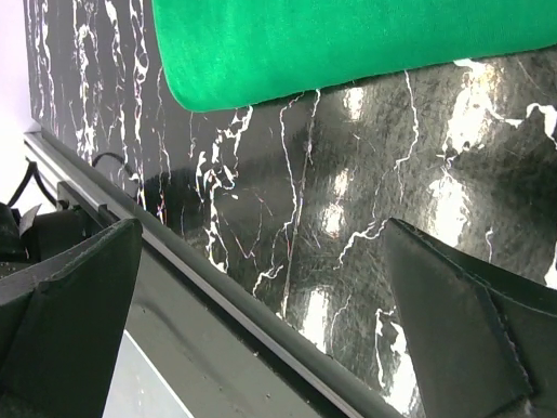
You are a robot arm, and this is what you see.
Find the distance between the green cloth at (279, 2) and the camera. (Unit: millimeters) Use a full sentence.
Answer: In camera coordinates, the green cloth has a depth of 186 mm.
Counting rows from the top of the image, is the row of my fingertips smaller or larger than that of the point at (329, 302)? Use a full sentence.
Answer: The row number is smaller for the fingertips.
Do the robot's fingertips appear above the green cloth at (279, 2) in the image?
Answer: No.
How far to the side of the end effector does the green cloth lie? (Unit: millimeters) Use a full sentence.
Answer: Laterally, the green cloth lies away from the gripper tips by 8 mm to the right.
